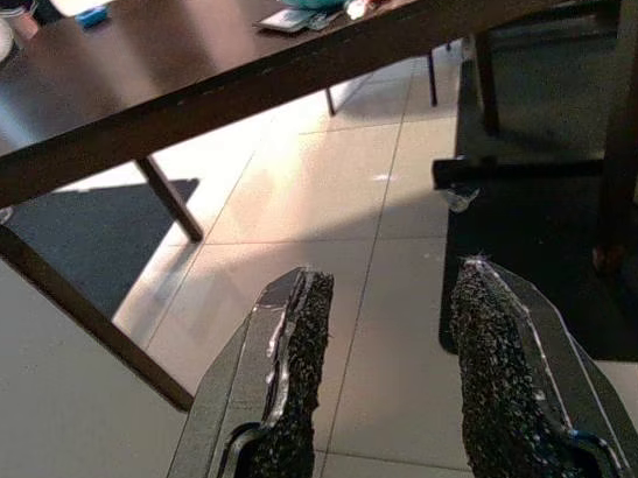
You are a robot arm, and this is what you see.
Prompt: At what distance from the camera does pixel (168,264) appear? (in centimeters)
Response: roughly 143.2 cm

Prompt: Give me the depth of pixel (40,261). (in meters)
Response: roughly 0.695 m

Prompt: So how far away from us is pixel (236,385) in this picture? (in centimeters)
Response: roughly 7.3 cm

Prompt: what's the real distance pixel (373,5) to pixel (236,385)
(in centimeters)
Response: roughly 52.9 cm

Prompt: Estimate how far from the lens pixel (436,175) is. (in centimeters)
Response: roughly 132.2 cm

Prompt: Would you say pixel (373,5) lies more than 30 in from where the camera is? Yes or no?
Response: no

